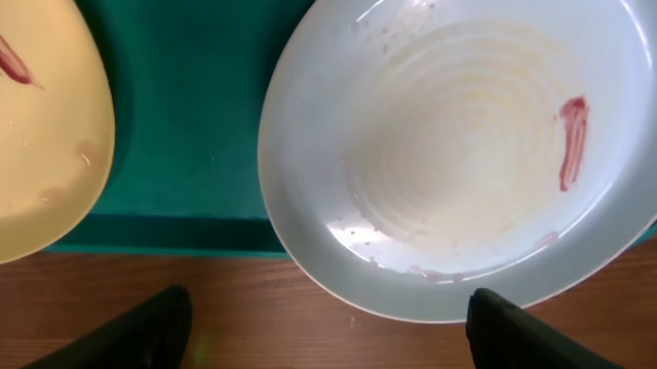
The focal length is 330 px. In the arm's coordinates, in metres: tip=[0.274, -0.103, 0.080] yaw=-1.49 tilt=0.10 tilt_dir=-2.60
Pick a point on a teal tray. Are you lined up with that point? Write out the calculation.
Teal tray: pixel (190, 50)
Going straight down, the gripper lands at: (322, 172)
Gap right in the picture ≈ -0.054 m
Gap up in the picture ≈ 0.056 m
Picture right, in the arm's axes = (cos(yaw), sin(yaw)) = (cos(-1.49), sin(-1.49)) = (0.081, -0.997)
Picture up, in the arm's axes = (-sin(yaw), cos(yaw)) = (0.997, 0.081)
Move = gap right × picture right + gap up × picture up = -0.054 × (0.081, -0.997) + 0.056 × (0.997, 0.081) = (0.051, 0.058) m
New position = tip + move = (0.274, -0.103) + (0.051, 0.058) = (0.325, -0.045) m
Length of the move = √(0.051² + 0.058²) = 0.077 m
Lined up (within 0.02 m)? 0.077 ≥ 0.02, so no
